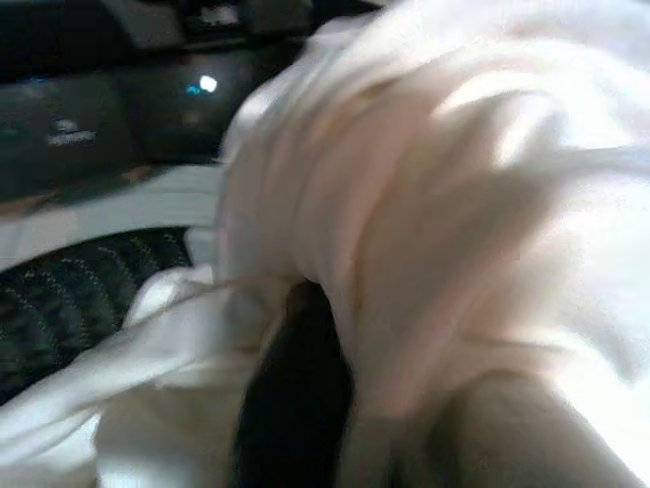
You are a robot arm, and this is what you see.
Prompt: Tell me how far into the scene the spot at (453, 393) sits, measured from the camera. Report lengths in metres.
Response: 0.072 m

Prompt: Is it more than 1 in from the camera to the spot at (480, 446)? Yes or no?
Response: yes

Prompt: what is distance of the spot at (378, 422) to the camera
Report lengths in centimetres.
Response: 7.2 cm

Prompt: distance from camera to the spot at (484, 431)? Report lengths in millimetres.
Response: 64 mm

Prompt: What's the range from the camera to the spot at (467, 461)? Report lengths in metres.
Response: 0.063 m

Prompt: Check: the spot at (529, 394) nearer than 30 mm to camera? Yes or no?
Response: no

